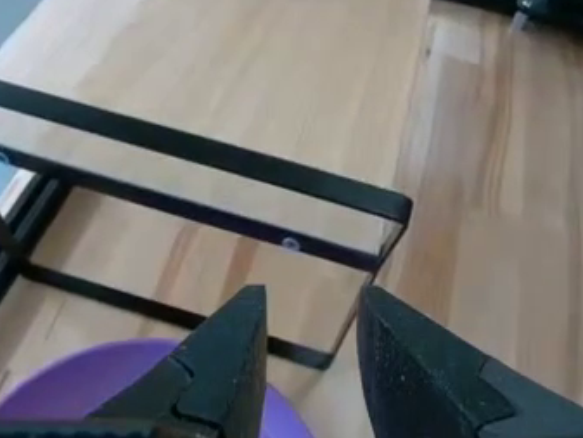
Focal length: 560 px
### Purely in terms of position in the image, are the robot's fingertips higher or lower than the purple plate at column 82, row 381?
The robot's fingertips are higher in the image.

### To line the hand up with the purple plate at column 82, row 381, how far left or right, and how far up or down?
The lateral and vertical move bringing the gripper in line with the purple plate at column 82, row 381 is 0.113 metres to the left and 0.136 metres down.

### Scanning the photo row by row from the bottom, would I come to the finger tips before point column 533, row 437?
No.

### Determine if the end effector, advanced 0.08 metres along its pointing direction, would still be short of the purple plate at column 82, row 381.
Yes.

